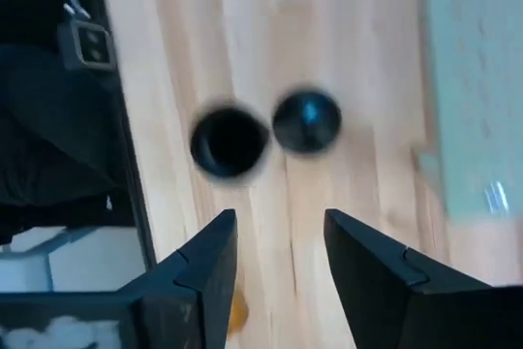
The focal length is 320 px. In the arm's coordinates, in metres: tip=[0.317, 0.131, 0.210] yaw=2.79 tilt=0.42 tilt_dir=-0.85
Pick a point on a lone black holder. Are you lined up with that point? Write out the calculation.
Lone black holder: at (307, 122)
Spot straight below the gripper: (350, 159)
Gap right in the picture ≈ -0.038 m
Gap up in the picture ≈ 0.035 m
Picture right, in the arm's axes = (cos(yaw), sin(yaw)) = (cos(2.79), sin(2.79)) = (-0.939, 0.344)
Picture up, in the arm's axes = (-sin(yaw), cos(yaw)) = (-0.344, -0.939)
Move = gap right × picture right + gap up × picture up = -0.038 × (-0.939, 0.344) + 0.035 × (-0.344, -0.939) = (0.024, -0.046) m
Goal = tip + move = (0.317, 0.131) + (0.024, -0.046) = (0.341, 0.085) m
Distance to move = √(0.024² + (-0.046)²) = 0.052 m
Lined up (within 0.02 m)? 0.052 ≥ 0.02, so no
